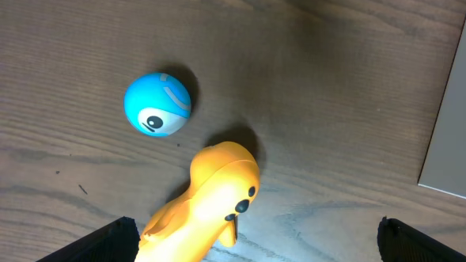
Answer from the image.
Query: hmm, the blue ball toy at (157, 104)... left of my hand or right?
a. right b. left
Result: b. left
Query: remaining end effector advance to the yellow duck-like toy at (194, 221)?
a. 17 cm b. 9 cm c. 4 cm
Result: b. 9 cm
Query: Determine whether the yellow duck-like toy at (194, 221) is positioned to the right of the gripper in the frame.
a. Yes b. No
Result: b. No
Query: Given the gripper's current pointing direction, how far ahead of the fingertips is the blue ball toy at (157, 104)?
a. 7 cm b. 28 cm c. 56 cm d. 14 cm
Result: d. 14 cm
